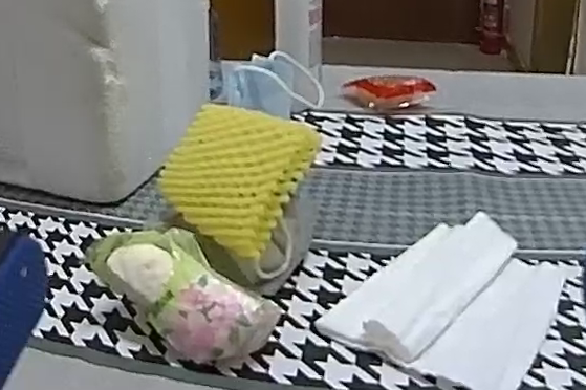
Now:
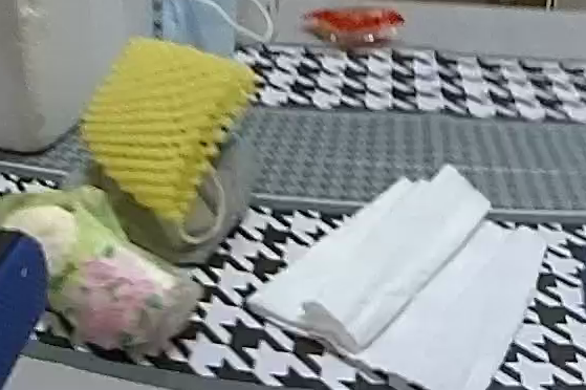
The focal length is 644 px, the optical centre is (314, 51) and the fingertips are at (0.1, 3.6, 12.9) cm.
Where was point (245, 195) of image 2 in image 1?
[306, 240]
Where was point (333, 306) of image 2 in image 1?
[390, 324]
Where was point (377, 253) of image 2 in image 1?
[423, 283]
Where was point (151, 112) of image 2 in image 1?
[229, 168]
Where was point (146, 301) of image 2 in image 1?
[236, 320]
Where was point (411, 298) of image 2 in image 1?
[453, 318]
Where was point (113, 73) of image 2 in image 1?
[189, 135]
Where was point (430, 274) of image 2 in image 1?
[468, 299]
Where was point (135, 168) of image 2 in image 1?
[215, 214]
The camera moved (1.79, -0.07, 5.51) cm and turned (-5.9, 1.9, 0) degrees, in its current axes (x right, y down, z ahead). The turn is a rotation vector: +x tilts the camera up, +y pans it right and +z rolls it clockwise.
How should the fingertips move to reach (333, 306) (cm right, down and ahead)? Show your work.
Match in image 1: (390, 324)
Lens distortion: too large to triangulate
Estimated depth ≈ 22.7 cm
Right of the camera ≈ 0.7 cm
Down from the camera ≈ 9.5 cm
From the fingertips = (right, down, depth) - fingertips = (0.7, 9.5, 22.7) - (0.1, 3.6, 12.9) = (0.6, 5.9, 9.8) cm
Between the fingers? no
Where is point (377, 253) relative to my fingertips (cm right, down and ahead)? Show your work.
Match in image 1: (423, 283)
Lens distortion: too large to triangulate
Estimated depth ≈ 26.0 cm
Right of the camera ≈ 2.7 cm
Down from the camera ≈ 8.5 cm
From the fingertips = (right, down, depth) - fingertips = (2.7, 8.5, 26.0) - (0.1, 3.6, 12.9) = (2.6, 4.9, 13.1) cm
Between the fingers? no
